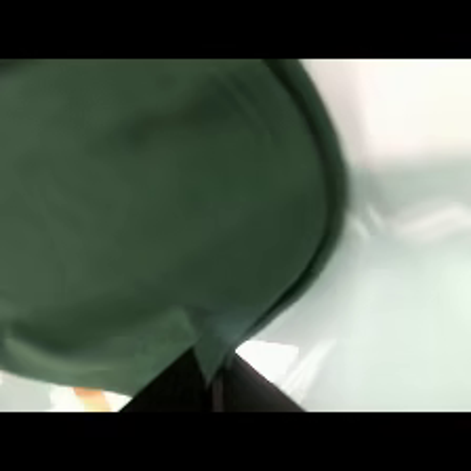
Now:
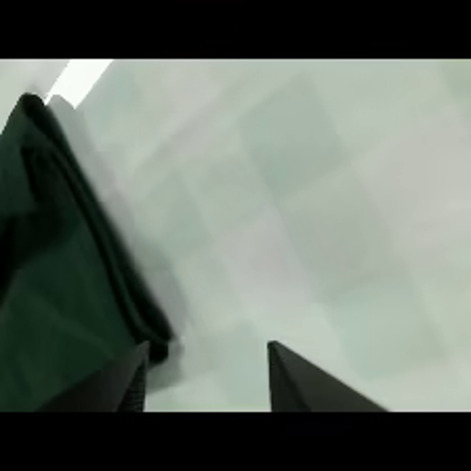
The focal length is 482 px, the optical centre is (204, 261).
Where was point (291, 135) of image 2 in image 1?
out of view
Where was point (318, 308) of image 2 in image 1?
out of view
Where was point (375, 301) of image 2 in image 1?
out of view
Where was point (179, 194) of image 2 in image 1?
out of view
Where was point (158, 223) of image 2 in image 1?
out of view
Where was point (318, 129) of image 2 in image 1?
out of view
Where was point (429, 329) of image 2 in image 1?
out of view
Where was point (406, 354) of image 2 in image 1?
out of view
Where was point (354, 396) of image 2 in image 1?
on the gripper
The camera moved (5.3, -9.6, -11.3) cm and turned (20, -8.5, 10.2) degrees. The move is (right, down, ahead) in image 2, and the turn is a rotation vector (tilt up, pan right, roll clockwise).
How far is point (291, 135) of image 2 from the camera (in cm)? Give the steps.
Same point in image 1: out of view, so can't triangulate
Estimated depth ≈ 20.2 cm
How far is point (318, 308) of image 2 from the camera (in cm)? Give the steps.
Same point in image 1: out of view, so can't triangulate
Estimated depth ≈ 21.6 cm
